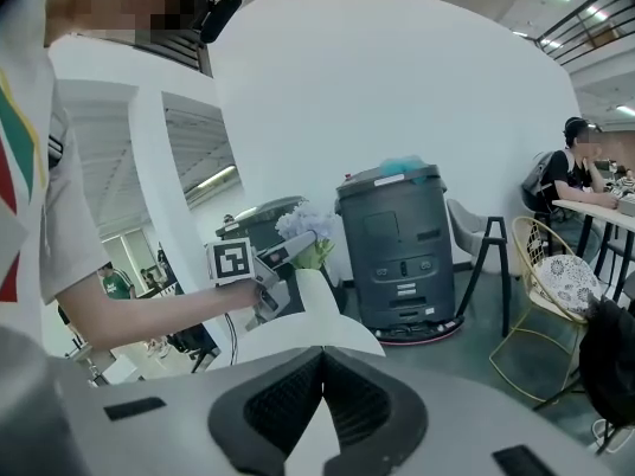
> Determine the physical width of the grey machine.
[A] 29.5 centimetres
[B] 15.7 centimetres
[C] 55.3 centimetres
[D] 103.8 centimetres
[C]
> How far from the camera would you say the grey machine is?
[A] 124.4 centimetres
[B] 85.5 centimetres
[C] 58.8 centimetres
[B]
